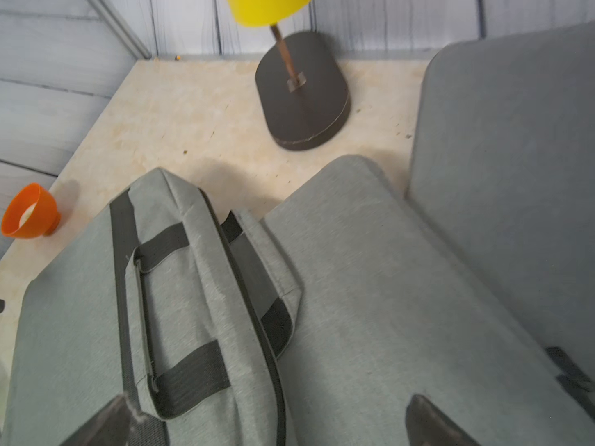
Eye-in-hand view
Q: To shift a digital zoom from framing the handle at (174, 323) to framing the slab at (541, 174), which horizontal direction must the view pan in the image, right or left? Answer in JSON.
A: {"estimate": "right"}
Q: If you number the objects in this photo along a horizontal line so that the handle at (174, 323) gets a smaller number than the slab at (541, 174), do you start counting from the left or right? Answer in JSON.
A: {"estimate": "left"}
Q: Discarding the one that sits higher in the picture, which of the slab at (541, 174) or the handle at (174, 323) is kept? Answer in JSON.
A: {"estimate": "the handle"}
